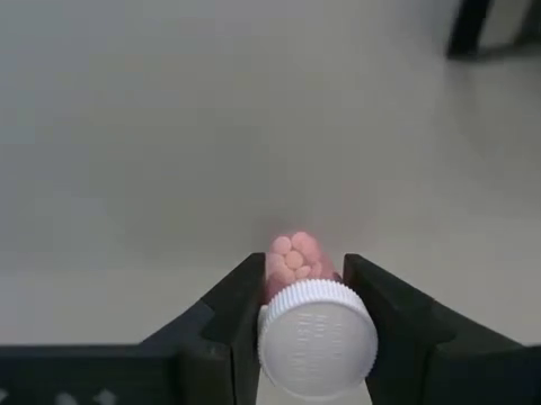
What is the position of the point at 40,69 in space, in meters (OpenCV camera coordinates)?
(-0.078, -0.045, 0.124)

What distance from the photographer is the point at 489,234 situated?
0.167m

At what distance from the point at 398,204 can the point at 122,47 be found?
0.122m

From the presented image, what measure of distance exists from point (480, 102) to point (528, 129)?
0.027 metres

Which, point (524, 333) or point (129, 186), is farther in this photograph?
point (524, 333)

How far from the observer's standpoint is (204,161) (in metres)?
0.139

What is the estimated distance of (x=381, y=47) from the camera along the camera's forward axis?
13.7cm

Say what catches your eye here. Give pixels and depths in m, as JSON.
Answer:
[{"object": "white cap", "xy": [317, 344], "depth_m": 0.079}]

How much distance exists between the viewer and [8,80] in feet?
0.405

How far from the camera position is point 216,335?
60 millimetres

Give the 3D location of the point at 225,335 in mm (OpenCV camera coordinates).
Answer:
(-7, 22, 60)

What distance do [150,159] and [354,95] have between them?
0.266 feet

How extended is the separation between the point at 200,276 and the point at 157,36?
92 millimetres

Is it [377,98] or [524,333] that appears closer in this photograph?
[377,98]

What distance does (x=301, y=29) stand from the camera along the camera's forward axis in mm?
131

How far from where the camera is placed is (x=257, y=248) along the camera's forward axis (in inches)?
5.98

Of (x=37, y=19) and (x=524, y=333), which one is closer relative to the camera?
(x=37, y=19)

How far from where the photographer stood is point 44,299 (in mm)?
146
